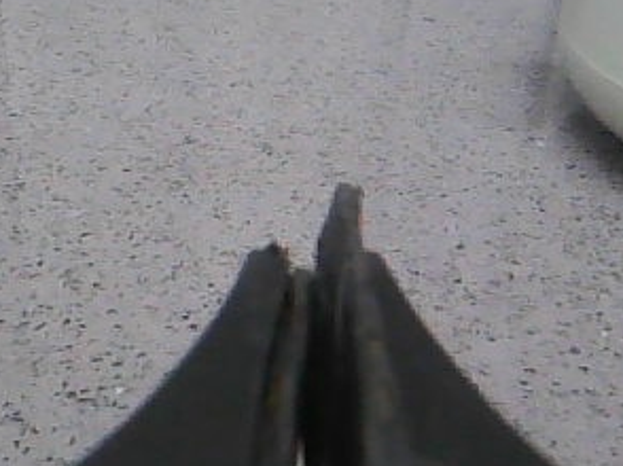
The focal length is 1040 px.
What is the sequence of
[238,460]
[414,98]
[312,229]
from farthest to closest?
1. [414,98]
2. [312,229]
3. [238,460]

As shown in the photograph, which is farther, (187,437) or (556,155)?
(556,155)

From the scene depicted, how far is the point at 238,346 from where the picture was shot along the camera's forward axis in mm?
98

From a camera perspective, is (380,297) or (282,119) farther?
(282,119)

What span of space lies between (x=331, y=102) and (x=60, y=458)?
0.218 meters

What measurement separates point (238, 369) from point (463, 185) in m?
0.271

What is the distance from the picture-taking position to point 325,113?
40.3cm

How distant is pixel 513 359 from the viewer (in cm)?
27.2

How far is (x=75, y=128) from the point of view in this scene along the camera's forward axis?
1.231 feet

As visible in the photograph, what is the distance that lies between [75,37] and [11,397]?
24.9 cm

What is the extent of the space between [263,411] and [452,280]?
8.58 inches

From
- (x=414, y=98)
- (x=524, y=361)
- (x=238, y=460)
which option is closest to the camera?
(x=238, y=460)

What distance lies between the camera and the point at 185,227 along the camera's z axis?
319 millimetres

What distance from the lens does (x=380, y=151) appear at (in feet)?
1.232

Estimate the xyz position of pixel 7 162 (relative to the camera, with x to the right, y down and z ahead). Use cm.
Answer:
(-10.1, -2.4, 34.8)

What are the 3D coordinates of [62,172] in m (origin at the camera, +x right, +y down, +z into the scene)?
(-0.082, -0.020, 0.345)

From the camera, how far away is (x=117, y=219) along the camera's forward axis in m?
0.320

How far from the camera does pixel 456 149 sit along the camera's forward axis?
0.382m

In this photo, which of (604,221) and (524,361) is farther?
(604,221)

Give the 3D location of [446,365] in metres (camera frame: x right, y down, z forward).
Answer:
(0.012, 0.012, 0.097)

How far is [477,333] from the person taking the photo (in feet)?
0.923

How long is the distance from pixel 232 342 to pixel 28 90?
32.7 cm
